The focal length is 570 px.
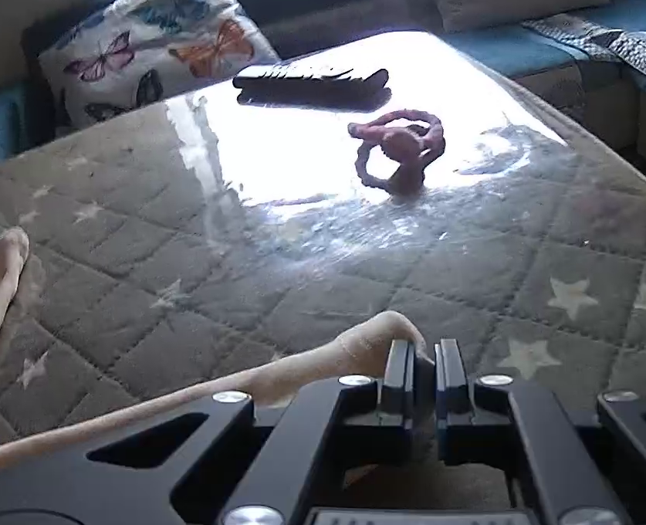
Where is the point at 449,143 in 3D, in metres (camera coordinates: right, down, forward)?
(0.082, -0.078, 0.362)

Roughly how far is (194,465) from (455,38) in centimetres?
172.6

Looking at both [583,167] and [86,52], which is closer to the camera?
[583,167]

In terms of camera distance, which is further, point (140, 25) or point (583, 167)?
point (140, 25)

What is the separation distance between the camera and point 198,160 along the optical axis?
1.436 ft

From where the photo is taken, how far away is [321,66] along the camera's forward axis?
0.496 m

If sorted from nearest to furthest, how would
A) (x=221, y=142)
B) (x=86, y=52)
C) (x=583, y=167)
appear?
1. (x=583, y=167)
2. (x=221, y=142)
3. (x=86, y=52)

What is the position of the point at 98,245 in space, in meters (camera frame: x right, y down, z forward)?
(-0.153, -0.009, 0.368)

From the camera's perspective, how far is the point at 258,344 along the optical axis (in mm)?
256

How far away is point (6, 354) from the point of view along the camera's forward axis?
0.967 ft

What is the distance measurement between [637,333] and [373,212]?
16.1 cm

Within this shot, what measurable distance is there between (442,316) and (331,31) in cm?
169.9

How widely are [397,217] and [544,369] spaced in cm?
13.2

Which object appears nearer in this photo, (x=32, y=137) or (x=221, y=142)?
(x=221, y=142)

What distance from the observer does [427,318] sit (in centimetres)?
24.2

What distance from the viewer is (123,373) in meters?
0.260

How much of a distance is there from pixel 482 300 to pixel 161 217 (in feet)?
0.748

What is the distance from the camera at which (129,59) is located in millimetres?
1447

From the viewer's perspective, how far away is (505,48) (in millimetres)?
1439

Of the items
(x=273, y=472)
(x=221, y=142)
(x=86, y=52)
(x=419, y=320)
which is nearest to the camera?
(x=273, y=472)

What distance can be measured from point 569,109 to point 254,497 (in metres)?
1.479

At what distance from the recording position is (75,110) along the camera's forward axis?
143.5 centimetres

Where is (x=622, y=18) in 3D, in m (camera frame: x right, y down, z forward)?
(0.888, -0.739, 1.442)
